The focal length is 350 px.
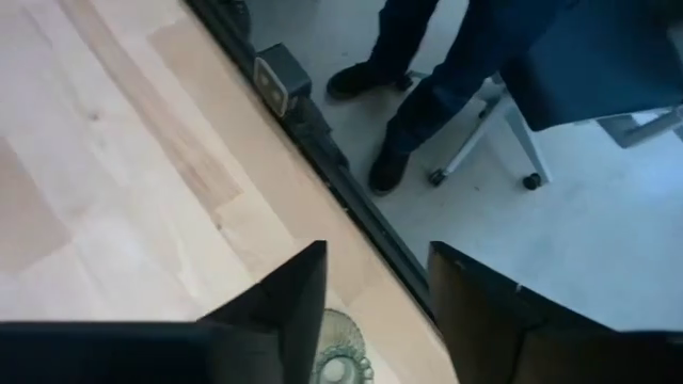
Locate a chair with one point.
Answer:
(598, 64)

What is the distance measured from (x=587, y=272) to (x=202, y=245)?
1472 millimetres

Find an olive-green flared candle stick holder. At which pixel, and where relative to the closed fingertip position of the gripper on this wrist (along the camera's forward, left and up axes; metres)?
(336,366), offset (0.175, 0.017, -0.122)

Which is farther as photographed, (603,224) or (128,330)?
(603,224)

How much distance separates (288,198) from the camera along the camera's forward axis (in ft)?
1.03

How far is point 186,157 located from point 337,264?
0.543 ft

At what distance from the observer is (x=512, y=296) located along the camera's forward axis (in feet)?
0.23

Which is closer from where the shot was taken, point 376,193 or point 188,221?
point 188,221

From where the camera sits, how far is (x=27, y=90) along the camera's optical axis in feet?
0.97

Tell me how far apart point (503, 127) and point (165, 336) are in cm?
154.2

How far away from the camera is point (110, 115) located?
0.999ft

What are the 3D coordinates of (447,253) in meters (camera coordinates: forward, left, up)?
(0.094, -0.028, -0.016)

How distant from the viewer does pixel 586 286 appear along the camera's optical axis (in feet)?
4.21

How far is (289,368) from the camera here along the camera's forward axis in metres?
0.06

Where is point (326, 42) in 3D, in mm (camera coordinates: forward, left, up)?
(1373, 74, 613)

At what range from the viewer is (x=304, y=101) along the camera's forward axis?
0.30 m

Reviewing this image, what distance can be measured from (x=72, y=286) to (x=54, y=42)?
22.2cm

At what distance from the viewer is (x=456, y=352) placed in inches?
3.32
